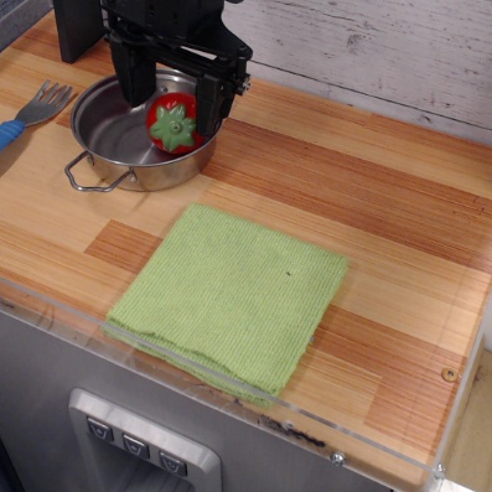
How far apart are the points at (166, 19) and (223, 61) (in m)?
0.041
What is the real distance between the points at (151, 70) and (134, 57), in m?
0.028
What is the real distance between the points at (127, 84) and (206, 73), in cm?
6.6
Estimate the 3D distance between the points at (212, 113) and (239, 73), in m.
0.032
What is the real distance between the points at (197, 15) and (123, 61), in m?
0.060
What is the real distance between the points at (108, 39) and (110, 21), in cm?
1.2
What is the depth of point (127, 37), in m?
0.460
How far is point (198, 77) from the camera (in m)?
0.441
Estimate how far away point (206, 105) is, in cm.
45.4
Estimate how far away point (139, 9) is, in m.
0.455
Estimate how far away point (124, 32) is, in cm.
46.1
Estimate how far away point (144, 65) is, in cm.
48.4
